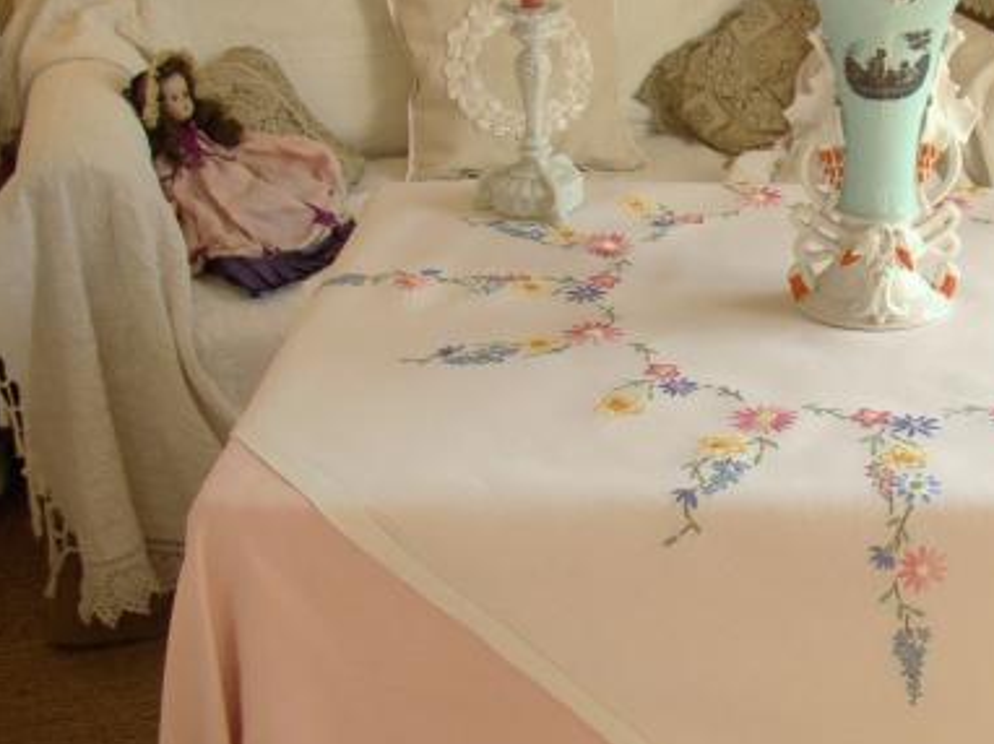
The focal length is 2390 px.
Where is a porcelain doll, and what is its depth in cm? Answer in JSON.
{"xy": [240, 186], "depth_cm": 316.7}
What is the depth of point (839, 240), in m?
2.31
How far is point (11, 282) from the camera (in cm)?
285.6
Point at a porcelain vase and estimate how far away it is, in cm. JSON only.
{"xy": [880, 152], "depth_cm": 228.8}
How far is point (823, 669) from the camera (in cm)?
206.3
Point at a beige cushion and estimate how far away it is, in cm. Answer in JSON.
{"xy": [500, 63], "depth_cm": 348.2}
